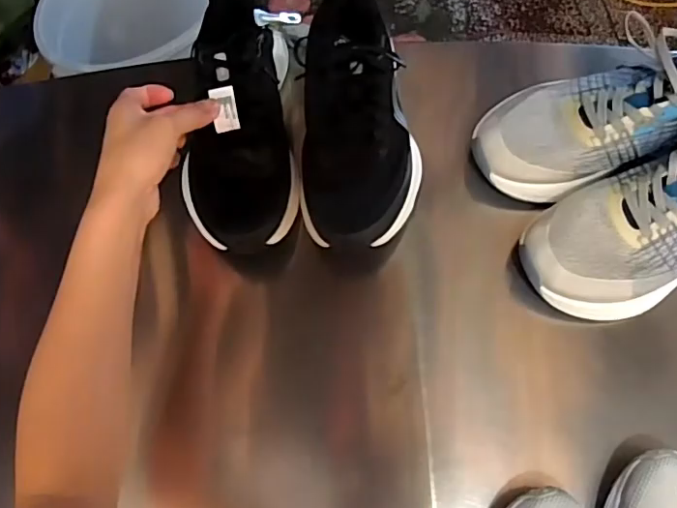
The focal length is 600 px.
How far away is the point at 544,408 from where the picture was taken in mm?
1642

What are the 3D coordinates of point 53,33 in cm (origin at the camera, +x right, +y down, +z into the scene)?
(-69.7, -54.6, 127.5)

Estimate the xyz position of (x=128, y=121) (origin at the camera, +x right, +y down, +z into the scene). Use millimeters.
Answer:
(-155, -99, 415)

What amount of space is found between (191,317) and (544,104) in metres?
0.378

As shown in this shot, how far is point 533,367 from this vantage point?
5.646 feet

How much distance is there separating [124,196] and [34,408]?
0.155 meters

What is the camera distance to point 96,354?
1.184ft

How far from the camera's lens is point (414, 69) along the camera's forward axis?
175.9cm

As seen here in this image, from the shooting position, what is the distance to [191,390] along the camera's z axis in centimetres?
55.7

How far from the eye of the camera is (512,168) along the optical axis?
0.495 m

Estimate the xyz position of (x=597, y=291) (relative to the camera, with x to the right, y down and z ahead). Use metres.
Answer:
(0.214, 0.030, 0.460)

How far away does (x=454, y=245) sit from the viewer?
1.744 m

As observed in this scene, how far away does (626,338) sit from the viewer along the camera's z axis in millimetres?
1654

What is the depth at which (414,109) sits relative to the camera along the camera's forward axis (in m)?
1.723
